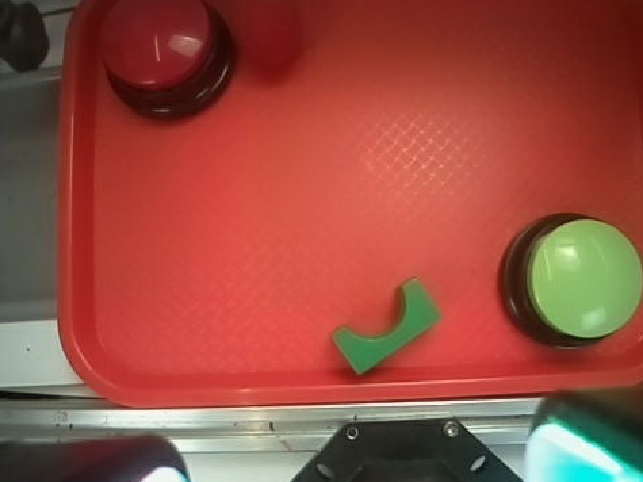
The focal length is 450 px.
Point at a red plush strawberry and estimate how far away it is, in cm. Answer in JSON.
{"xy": [265, 19], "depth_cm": 26.7}
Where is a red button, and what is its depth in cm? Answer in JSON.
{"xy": [161, 46], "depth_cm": 26.1}
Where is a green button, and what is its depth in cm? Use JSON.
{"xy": [582, 278], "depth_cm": 26.2}
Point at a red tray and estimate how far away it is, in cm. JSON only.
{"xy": [359, 136], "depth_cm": 29.6}
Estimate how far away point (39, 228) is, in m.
0.287
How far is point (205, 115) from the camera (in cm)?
29.3
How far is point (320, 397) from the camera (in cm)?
27.2
